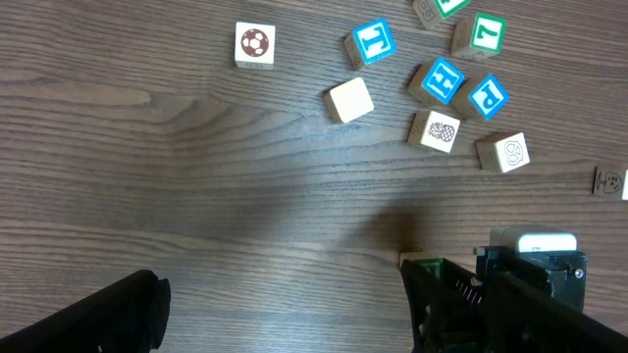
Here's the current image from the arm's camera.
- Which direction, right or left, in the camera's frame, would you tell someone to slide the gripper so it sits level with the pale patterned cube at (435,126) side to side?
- right
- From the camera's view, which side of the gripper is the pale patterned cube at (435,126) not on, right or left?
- left
